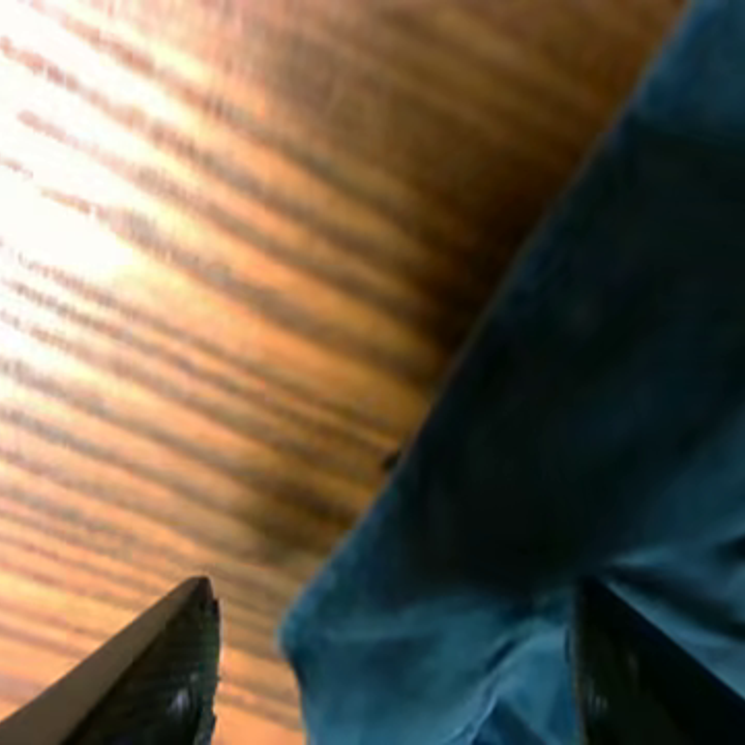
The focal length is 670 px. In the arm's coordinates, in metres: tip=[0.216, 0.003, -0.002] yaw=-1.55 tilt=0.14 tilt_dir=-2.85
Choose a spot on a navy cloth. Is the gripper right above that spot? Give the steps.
Navy cloth: at (739, 431)
Going straight down, the gripper lands at: (390, 558)
Error right in the image: about 0.048 m
Error up in the image: about 0.023 m
Image right, in the arm's axes = (cos(yaw), sin(yaw)) = (cos(-1.55), sin(-1.55)) = (0.021, -1.000)
Image up, in the arm's axes = (-sin(yaw), cos(yaw)) = (1.000, 0.021)
Move = error right * image right + error up * image up = 0.048 * (0.021, -1.000) + 0.023 * (1.000, 0.021) = (0.024, -0.048) m
Goal = tip + move = (0.216, 0.003) + (0.024, -0.048) = (0.240, -0.045) m
Distance to move = sqrt(0.024^2 + (-0.048)^2) = 0.054 m
Lined up (within 0.02 m)? 0.054 >= 0.02, so no
